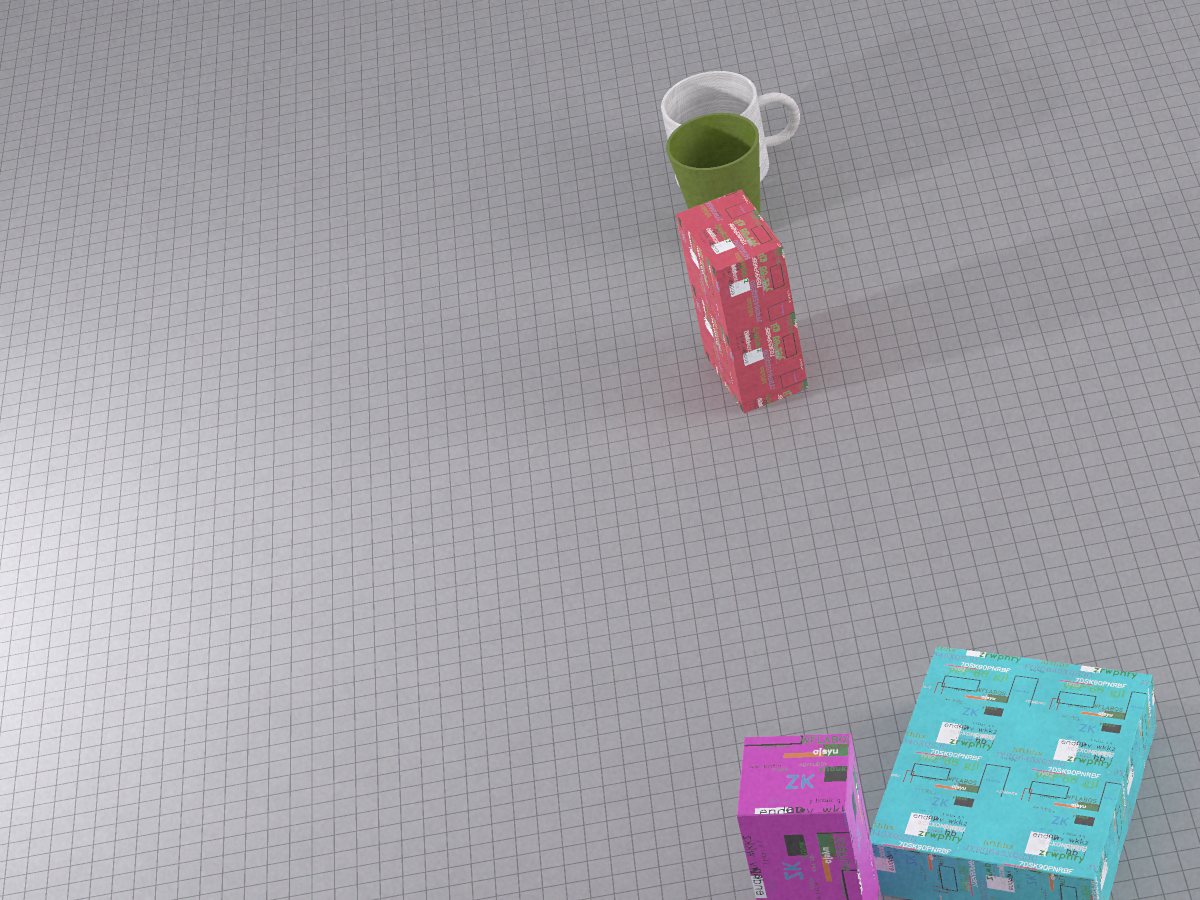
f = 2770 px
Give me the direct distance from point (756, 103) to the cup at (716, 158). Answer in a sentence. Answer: The real-world distance between point (756, 103) and the cup at (716, 158) is approximately 0.07m.
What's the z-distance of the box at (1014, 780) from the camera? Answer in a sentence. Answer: The depth of the box at (1014, 780) is 1.97m.
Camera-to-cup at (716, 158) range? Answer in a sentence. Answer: Measured from the camera, the cup at (716, 158) is 2.58m away.
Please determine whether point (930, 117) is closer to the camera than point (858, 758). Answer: no
